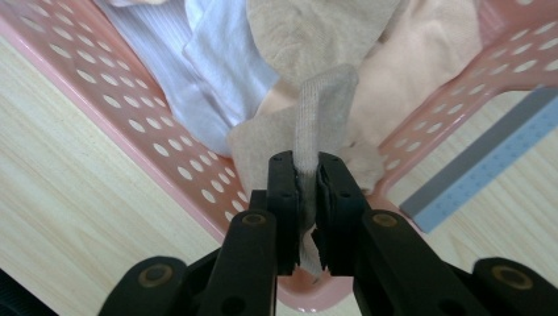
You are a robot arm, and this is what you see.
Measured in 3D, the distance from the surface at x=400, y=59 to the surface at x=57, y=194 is 10.1 inches.
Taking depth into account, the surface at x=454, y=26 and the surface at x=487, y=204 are 5.0 inches apart.
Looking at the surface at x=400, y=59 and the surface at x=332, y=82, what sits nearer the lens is the surface at x=332, y=82.
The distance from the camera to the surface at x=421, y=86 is 7.3 inches.
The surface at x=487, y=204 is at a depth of 8.1 inches.
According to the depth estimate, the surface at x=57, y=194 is 8.1 inches from the camera.
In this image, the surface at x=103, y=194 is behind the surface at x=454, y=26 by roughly 1.4 inches.
